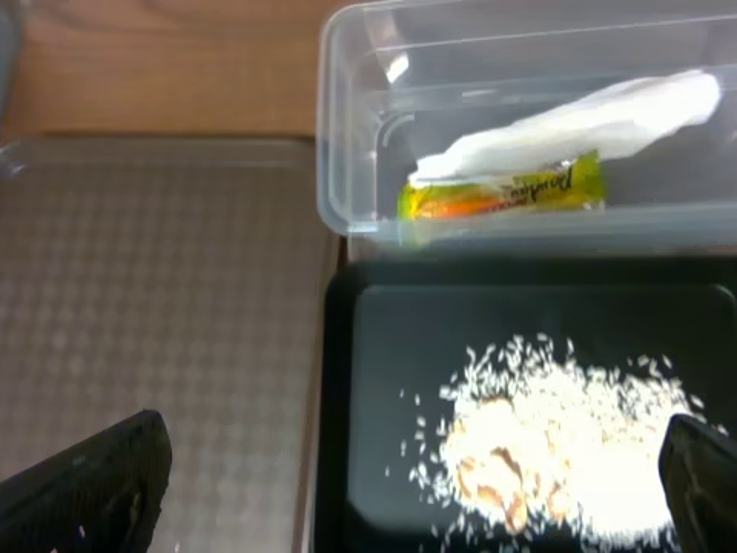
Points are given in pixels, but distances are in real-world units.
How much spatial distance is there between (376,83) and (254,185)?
11.7cm

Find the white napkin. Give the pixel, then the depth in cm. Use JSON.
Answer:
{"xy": [596, 114], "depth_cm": 31.1}

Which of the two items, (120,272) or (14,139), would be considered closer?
(120,272)

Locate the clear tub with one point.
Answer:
[340, 169]

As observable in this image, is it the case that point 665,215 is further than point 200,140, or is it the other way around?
point 200,140

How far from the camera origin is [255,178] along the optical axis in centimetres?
37.5

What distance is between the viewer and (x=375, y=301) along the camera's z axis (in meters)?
0.34

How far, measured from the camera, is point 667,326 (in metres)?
0.30

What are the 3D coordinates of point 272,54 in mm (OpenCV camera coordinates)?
(-75, -176, 400)

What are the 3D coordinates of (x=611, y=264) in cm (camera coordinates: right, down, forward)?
(15.7, -0.7, 30.8)

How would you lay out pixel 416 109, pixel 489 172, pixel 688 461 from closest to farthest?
pixel 688 461 → pixel 489 172 → pixel 416 109

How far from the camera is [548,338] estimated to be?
0.31m

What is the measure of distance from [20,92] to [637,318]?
51.2 cm

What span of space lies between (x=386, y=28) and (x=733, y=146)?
0.799 feet

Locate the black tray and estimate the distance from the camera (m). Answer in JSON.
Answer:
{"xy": [381, 338], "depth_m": 0.332}

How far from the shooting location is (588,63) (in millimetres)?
305

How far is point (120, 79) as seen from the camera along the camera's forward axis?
421 millimetres

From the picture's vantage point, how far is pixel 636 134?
30.7 centimetres

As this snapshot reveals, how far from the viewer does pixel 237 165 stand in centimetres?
37.9

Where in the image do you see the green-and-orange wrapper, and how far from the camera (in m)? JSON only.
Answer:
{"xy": [505, 191], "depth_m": 0.312}

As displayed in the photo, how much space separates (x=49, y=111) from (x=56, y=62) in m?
0.05

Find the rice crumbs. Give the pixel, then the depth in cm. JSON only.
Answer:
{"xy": [567, 438], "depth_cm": 29.6}
